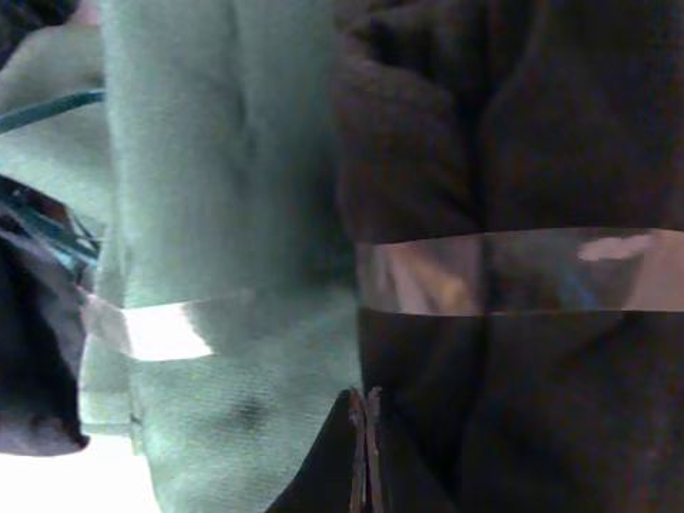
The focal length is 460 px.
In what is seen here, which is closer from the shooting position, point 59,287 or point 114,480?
point 59,287

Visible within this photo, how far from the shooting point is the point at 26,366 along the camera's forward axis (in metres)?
0.172

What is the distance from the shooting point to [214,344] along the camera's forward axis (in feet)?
0.418

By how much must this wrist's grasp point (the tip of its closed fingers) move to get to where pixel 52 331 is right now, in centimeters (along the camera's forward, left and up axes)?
(7.7, 11.0, 0.7)

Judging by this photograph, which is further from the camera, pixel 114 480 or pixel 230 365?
pixel 114 480

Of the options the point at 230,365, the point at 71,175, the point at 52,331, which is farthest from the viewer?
the point at 52,331

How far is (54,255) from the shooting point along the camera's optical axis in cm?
16.0

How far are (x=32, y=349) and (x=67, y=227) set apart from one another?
5.2cm

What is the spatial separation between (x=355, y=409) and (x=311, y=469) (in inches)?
0.81

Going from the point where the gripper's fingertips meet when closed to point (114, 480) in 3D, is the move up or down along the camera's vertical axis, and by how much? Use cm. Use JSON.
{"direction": "down", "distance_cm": 5.4}

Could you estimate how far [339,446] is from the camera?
0.069m

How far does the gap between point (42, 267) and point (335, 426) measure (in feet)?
0.451

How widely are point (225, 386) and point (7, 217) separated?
0.101m

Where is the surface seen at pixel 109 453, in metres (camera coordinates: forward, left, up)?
(0.182, 0.089, -0.076)

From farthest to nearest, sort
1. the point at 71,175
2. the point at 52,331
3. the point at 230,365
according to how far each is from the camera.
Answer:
the point at 52,331 → the point at 71,175 → the point at 230,365

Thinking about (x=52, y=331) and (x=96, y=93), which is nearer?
(x=96, y=93)

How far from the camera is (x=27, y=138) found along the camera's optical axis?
0.482 ft

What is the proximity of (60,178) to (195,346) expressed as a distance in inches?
2.78

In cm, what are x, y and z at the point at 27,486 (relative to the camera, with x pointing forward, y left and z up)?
(18.7, 12.3, -9.0)

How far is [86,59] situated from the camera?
0.145 meters

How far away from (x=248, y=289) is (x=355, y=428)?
0.205 ft

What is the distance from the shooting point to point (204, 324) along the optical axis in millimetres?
128

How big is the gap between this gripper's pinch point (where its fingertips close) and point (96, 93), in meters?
0.129

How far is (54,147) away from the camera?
0.147m

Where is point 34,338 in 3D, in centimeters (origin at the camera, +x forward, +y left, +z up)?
(17.4, 11.2, -3.0)

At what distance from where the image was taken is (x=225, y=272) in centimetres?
12.8
